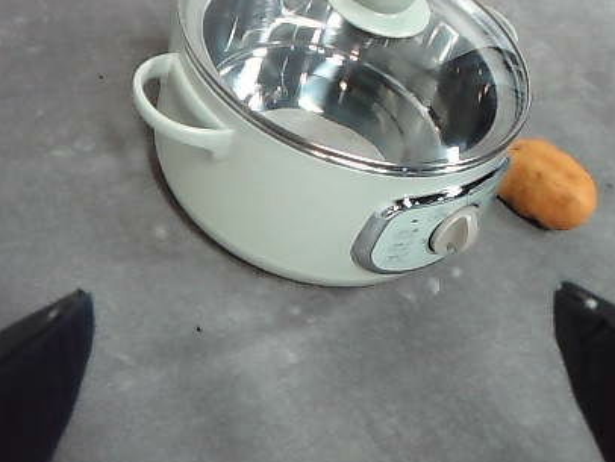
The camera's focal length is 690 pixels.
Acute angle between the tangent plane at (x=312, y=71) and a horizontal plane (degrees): 90 degrees
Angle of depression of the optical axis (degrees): 51 degrees
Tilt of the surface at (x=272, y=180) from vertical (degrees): 3 degrees
